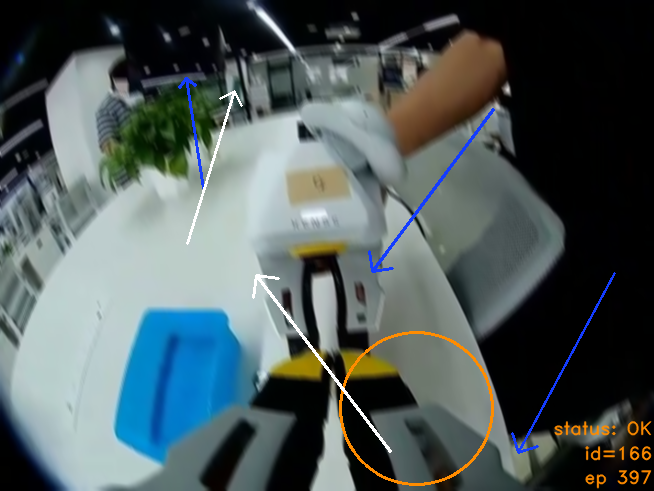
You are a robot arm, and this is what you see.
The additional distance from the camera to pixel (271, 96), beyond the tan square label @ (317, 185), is 4875 millimetres.
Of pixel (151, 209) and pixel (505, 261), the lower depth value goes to pixel (505, 261).
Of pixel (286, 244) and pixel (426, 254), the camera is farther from pixel (426, 254).
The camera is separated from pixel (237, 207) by 480 millimetres.
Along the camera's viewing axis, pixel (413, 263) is 315 millimetres out.
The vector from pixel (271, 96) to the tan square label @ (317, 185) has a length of 6361 millimetres.
